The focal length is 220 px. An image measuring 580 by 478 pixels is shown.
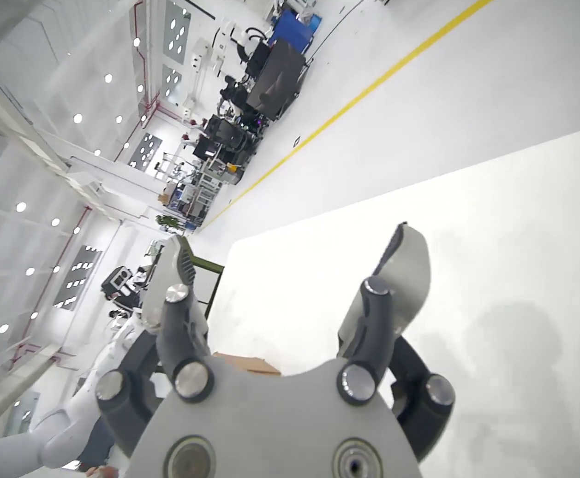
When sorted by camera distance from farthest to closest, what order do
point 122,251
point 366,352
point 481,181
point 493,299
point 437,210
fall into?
point 122,251 → point 437,210 → point 481,181 → point 493,299 → point 366,352

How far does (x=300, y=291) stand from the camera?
37.4 cm

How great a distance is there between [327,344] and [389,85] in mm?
1776

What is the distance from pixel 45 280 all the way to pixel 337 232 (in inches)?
303.55

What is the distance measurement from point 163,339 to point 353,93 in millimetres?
2239

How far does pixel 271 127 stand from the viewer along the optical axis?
3.508 metres

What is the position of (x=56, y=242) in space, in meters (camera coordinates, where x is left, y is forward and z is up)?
(5.898, 5.095, -0.100)

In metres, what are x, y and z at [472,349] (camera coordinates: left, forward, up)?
(-0.134, 0.157, -0.081)

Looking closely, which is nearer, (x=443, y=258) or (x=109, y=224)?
(x=443, y=258)

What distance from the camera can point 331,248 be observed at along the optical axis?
342 millimetres

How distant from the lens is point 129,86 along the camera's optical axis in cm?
524.6

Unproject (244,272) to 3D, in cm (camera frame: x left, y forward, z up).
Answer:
(12.9, 61.9, -9.3)

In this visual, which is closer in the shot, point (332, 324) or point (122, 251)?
point (332, 324)

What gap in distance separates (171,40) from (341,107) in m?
6.175

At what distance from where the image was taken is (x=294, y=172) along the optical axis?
7.182 ft

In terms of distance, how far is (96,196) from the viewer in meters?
5.083

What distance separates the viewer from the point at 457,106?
92.0cm

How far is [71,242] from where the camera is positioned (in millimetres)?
5367

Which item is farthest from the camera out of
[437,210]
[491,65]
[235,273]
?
[491,65]

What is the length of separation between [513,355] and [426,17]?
85.14 inches

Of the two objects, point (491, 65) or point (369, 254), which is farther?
point (491, 65)

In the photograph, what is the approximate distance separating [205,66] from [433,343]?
21.740 feet

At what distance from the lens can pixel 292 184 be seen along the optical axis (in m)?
2.113
